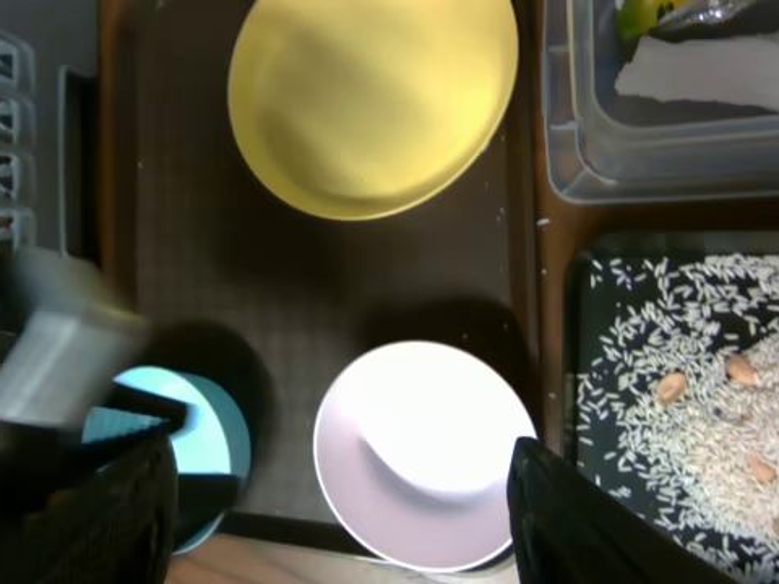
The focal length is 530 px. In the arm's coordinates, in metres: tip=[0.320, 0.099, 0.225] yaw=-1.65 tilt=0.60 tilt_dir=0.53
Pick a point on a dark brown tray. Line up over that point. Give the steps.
Dark brown tray: pixel (164, 244)
Spot straight below the gripper: (473, 376)
Gap right in the picture ≈ -0.228 m
Gap up in the picture ≈ 0.084 m
Picture right, in the arm's axes = (cos(yaw), sin(yaw)) = (cos(-1.65), sin(-1.65)) = (-0.079, -0.997)
Picture up, in the arm's axes = (-sin(yaw), cos(yaw)) = (0.997, -0.079)
Move = gap right * picture right + gap up * picture up = -0.228 * (-0.079, -0.997) + 0.084 * (0.997, -0.079) = (0.102, 0.221) m
Target = tip + move = (0.320, 0.099) + (0.102, 0.221) = (0.422, 0.320) m
Distance to move = sqrt(0.102^2 + 0.221^2) = 0.243 m
Already lined up (within 0.02 m)? 0.243 >= 0.02, so no
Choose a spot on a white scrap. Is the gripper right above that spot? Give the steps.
White scrap: pixel (747, 73)
Spot straight below the gripper: (473, 376)
Gap right in the picture ≈ 0.128 m
Gap up in the picture ≈ 0.148 m
Picture right, in the arm's axes = (cos(yaw), sin(yaw)) = (cos(-1.65), sin(-1.65)) = (-0.079, -0.997)
Picture up, in the arm's axes = (-sin(yaw), cos(yaw)) = (0.997, -0.079)
Move = gap right * picture right + gap up * picture up = 0.128 * (-0.079, -0.997) + 0.148 * (0.997, -0.079) = (0.137, -0.139) m
Target = tip + move = (0.320, 0.099) + (0.137, -0.139) = (0.457, -0.040) m
Distance to move = sqrt(0.137^2 + (-0.139)^2) = 0.195 m
Lined up (within 0.02 m)? 0.195 >= 0.02, so no
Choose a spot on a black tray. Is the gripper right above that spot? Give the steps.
Black tray: pixel (593, 268)
Spot straight below the gripper: (473, 376)
Gap right in the picture ≈ 0.062 m
Gap up in the picture ≈ 0.058 m
Picture right, in the arm's axes = (cos(yaw), sin(yaw)) = (cos(-1.65), sin(-1.65)) = (-0.079, -0.997)
Picture up, in the arm's axes = (-sin(yaw), cos(yaw)) = (0.997, -0.079)
Move = gap right * picture right + gap up * picture up = 0.062 * (-0.079, -0.997) + 0.058 * (0.997, -0.079) = (0.053, -0.066) m
Target = tip + move = (0.320, 0.099) + (0.053, -0.066) = (0.373, 0.033) m
Distance to move = sqrt(0.053^2 + (-0.066)^2) = 0.085 m
Lined up (within 0.02 m)? 0.085 >= 0.02, so no
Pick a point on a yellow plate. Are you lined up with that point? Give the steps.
Yellow plate: pixel (374, 98)
Spot straight below the gripper: (473, 376)
Gap right in the picture ≈ -0.064 m
Gap up in the picture ≈ 0.170 m
Picture right, in the arm's axes = (cos(yaw), sin(yaw)) = (cos(-1.65), sin(-1.65)) = (-0.079, -0.997)
Picture up, in the arm's axes = (-sin(yaw), cos(yaw)) = (0.997, -0.079)
Move = gap right * picture right + gap up * picture up = -0.064 * (-0.079, -0.997) + 0.170 * (0.997, -0.079) = (0.175, 0.050) m
Target = tip + move = (0.320, 0.099) + (0.175, 0.050) = (0.495, 0.149) m
Distance to move = sqrt(0.175^2 + 0.050^2) = 0.182 m
Lined up (within 0.02 m)? 0.182 >= 0.02, so no
